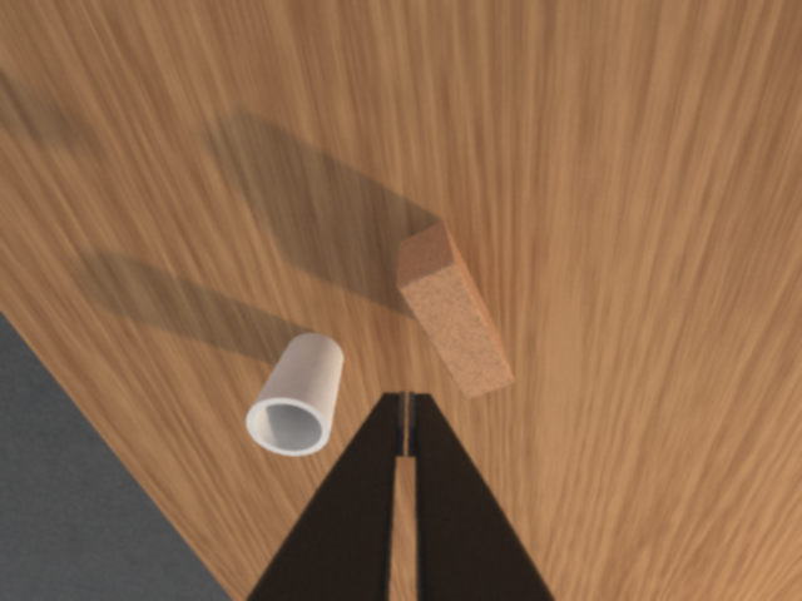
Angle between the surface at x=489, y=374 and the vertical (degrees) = 90
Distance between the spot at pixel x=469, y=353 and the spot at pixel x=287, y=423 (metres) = 0.090
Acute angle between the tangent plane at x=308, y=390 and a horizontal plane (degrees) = 87
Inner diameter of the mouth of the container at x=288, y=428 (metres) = 0.027
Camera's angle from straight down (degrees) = 29
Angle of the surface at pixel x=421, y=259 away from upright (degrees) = 0
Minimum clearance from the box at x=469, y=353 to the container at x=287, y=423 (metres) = 0.051
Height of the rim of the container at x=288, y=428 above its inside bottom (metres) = 0.041
